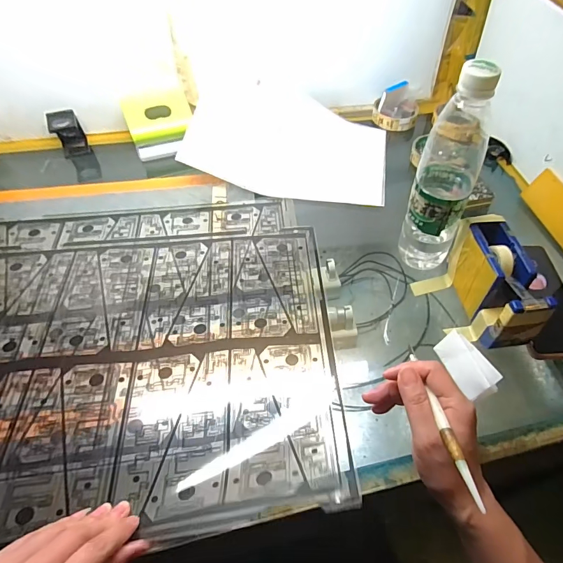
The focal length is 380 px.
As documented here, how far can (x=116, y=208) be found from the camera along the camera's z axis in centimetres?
58.4

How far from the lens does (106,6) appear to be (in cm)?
66.5

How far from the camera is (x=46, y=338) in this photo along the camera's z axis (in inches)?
17.55

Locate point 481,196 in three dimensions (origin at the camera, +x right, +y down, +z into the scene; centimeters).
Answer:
(30.2, -12.6, 54.6)

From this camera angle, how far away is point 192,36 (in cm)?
66.7

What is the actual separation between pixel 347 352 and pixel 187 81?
0.513m

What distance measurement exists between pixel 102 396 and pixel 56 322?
4.66 inches

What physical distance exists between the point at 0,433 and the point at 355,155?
1.897 feet

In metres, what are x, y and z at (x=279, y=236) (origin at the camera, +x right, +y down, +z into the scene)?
(0.002, -0.059, 0.529)

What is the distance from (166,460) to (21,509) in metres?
0.116

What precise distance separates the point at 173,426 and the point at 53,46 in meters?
0.620

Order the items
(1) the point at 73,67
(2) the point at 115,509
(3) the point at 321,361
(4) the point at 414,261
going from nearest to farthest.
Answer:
(2) the point at 115,509 → (3) the point at 321,361 → (4) the point at 414,261 → (1) the point at 73,67

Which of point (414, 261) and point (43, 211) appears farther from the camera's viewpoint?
point (43, 211)

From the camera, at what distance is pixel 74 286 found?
49.2cm

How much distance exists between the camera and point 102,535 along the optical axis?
277 mm

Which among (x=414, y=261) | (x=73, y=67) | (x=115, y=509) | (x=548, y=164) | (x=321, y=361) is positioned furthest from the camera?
(x=73, y=67)

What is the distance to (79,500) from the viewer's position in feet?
1.098

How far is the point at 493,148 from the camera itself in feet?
2.063

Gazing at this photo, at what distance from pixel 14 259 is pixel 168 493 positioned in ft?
1.206

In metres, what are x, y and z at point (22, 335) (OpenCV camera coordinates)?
(-0.275, 0.061, 0.451)

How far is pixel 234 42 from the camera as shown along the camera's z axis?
2.293 feet

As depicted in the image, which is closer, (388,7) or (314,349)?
(314,349)

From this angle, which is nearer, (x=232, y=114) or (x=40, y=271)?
(x=40, y=271)
